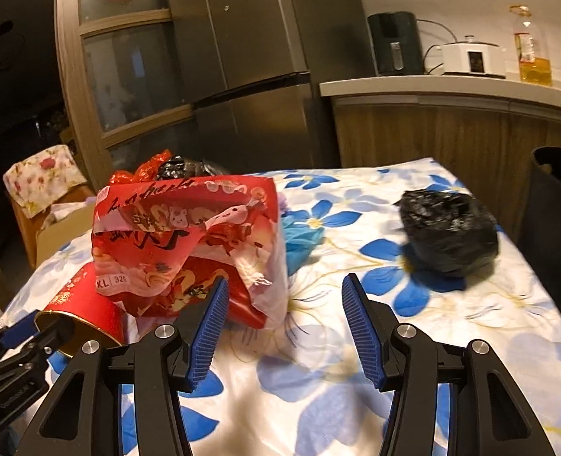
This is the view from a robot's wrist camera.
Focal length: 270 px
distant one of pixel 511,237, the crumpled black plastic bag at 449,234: pixel 511,237
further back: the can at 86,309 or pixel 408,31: pixel 408,31
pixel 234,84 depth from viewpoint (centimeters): 93.8
